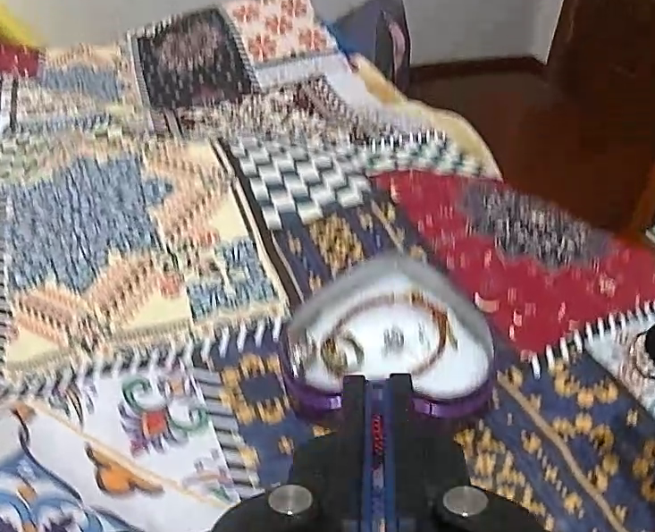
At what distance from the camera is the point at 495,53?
6.688 feet

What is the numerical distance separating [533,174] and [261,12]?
114.3 cm

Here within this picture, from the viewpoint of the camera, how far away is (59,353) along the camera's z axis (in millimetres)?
278

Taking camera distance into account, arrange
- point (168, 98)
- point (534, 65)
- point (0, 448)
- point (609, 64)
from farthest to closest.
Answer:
1. point (534, 65)
2. point (609, 64)
3. point (168, 98)
4. point (0, 448)

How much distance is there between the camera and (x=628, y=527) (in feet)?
0.655

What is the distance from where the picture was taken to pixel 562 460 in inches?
9.02

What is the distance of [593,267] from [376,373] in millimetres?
178

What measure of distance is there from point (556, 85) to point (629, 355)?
211.0 cm

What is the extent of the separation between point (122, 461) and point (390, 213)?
230 millimetres

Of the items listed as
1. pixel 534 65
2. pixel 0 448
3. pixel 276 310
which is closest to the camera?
pixel 0 448

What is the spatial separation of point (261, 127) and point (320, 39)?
21.0 cm

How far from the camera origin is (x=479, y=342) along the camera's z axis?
0.256 meters

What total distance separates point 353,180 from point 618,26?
183.7 cm

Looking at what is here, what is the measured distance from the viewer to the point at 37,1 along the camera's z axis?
3.696 feet

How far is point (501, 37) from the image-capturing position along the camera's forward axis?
198.6 cm

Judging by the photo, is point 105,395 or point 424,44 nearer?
point 105,395

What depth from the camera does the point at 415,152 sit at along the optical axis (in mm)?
528

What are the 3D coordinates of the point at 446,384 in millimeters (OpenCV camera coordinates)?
(52, 53, 237)

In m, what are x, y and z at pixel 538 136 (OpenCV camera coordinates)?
(0.731, -0.454, 1.780)

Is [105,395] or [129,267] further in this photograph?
[129,267]

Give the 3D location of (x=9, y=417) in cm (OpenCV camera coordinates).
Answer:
(-16.3, 7.6, 23.8)

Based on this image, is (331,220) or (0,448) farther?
(331,220)

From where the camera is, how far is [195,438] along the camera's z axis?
0.251 metres
